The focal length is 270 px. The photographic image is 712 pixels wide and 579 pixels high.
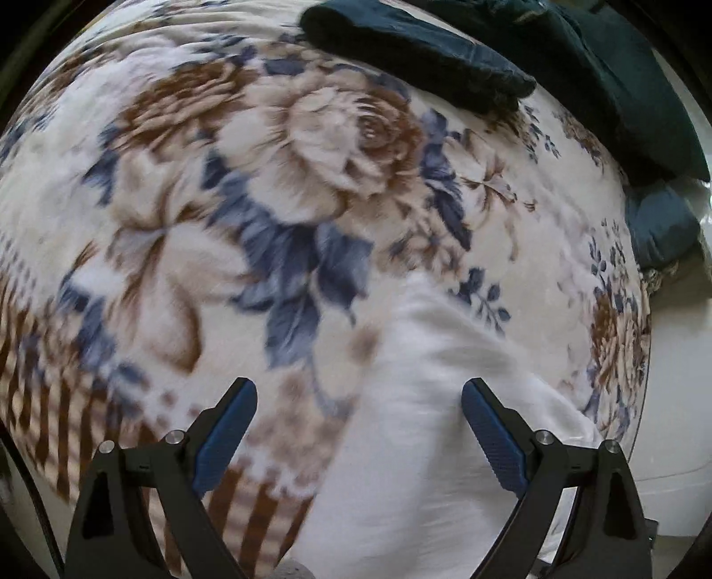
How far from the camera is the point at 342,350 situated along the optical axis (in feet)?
0.572

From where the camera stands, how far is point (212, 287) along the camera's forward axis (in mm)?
156

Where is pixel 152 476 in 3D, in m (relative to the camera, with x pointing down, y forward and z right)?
(0.048, 0.048, -0.056)

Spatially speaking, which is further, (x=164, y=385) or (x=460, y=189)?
(x=460, y=189)

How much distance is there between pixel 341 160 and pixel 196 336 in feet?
0.528

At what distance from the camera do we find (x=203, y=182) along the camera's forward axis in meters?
0.160

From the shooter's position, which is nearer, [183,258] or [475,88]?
[183,258]

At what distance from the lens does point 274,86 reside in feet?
0.606

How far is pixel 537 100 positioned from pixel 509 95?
0.731 ft

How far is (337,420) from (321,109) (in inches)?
9.55

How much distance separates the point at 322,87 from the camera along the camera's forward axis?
19.7cm

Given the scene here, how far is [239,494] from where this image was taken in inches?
5.37

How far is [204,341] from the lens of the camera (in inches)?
5.89

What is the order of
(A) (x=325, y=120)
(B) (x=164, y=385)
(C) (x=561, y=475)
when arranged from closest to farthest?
(C) (x=561, y=475) < (B) (x=164, y=385) < (A) (x=325, y=120)

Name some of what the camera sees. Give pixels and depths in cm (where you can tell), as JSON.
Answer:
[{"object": "floral blanket", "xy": [268, 214], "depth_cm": 17.1}, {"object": "white pants", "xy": [413, 427]}]

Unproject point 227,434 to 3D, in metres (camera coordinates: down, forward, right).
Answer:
(0.047, 0.082, -0.046)

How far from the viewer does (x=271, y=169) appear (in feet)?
0.574

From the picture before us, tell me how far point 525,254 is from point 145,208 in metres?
0.326
